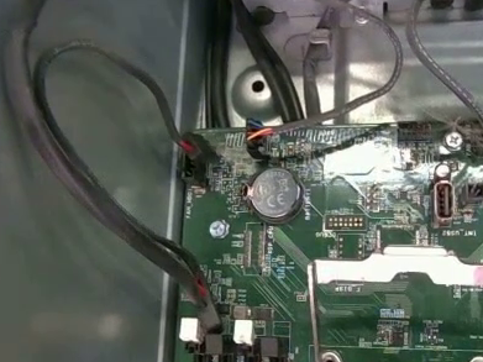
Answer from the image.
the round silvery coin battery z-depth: 19 cm
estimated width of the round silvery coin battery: 2 cm
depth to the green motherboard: 20 cm
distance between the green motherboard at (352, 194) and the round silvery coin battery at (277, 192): 3 cm
